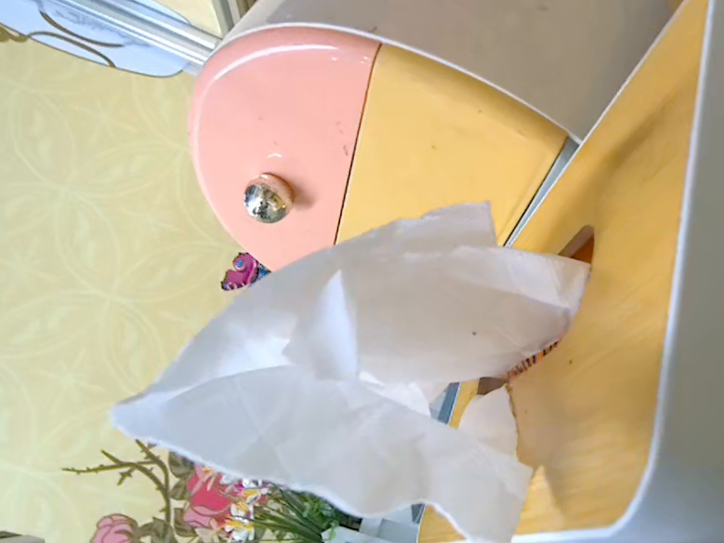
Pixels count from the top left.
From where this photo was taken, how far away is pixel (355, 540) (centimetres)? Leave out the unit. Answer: 70.9
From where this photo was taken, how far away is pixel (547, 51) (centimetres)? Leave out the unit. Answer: 27.5
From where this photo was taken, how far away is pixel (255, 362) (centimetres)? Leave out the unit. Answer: 15.4
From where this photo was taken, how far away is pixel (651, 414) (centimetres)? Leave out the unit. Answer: 9.5
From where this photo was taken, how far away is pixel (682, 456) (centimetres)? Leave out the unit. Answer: 9.2
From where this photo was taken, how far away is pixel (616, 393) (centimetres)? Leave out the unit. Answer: 11.2
